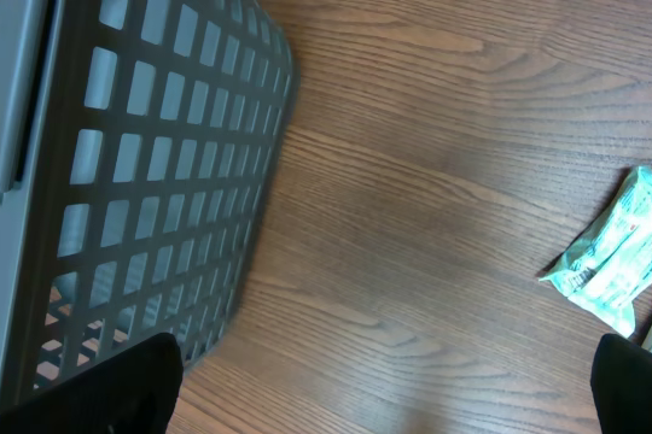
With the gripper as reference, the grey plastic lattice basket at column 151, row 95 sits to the left.
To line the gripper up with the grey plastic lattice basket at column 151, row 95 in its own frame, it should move 11.7 cm to the left and 4.1 cm up.
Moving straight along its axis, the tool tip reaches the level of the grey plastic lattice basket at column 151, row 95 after 13.7 cm.
